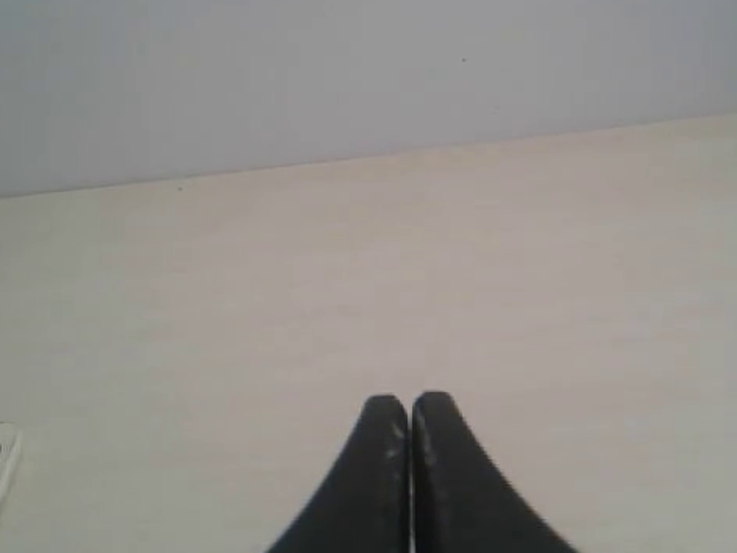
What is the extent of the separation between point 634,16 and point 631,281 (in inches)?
10.33

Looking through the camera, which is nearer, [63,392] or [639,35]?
[63,392]

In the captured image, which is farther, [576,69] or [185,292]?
[576,69]

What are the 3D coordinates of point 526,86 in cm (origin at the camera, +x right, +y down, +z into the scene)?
(13.8, -16.6, 66.1)

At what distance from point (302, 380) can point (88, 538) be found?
13.4cm

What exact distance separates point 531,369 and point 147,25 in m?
0.414

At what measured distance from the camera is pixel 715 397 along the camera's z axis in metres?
0.405

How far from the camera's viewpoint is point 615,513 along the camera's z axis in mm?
353

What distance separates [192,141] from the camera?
68.0 centimetres

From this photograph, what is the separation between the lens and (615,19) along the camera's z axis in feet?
2.062

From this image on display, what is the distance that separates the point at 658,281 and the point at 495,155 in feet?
0.717

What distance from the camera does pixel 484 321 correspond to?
0.478 metres

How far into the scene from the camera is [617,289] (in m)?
0.488

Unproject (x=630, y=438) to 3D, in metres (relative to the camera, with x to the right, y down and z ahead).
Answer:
(0.131, 0.081, 0.388)

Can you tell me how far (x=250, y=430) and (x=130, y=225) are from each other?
267 millimetres

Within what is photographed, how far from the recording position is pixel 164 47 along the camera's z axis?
63.1 cm

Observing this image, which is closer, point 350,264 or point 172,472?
point 172,472

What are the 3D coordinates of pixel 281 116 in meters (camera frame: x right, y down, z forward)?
(-0.076, -0.140, 0.669)

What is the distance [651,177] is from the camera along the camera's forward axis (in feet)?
1.990

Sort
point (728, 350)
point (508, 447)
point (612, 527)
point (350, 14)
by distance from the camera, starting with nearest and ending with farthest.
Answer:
1. point (612, 527)
2. point (508, 447)
3. point (728, 350)
4. point (350, 14)

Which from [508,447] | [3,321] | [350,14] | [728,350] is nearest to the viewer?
[508,447]

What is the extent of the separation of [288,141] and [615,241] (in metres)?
0.302

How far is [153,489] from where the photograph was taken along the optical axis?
15.54 inches
